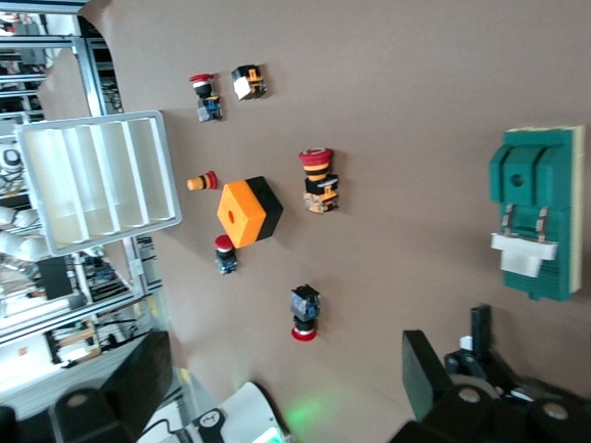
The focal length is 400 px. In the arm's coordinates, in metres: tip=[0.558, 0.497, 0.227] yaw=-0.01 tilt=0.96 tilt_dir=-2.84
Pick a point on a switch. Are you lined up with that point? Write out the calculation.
Switch: pixel (538, 213)
Where the gripper would land, going straight down: (522, 222)
Gap right in the image ≈ 0.009 m
Gap up in the image ≈ 0.010 m
Image right, in the arm's axes = (cos(yaw), sin(yaw)) = (cos(-0.01), sin(-0.01)) = (1.000, -0.010)
Image up, in the arm's axes = (-sin(yaw), cos(yaw)) = (0.010, 1.000)
Move = gap right · image right + gap up · image up = 0.009 · (1.000, -0.010) + 0.010 · (0.010, 1.000) = (0.009, 0.010) m
New position = tip + move = (0.558, 0.497) + (0.009, 0.010) = (0.567, 0.507) m
Length of the move = √(0.009² + 0.010²) = 0.013 m
Lined up (within 0.02 m)? 0.013 < 0.02, so yes
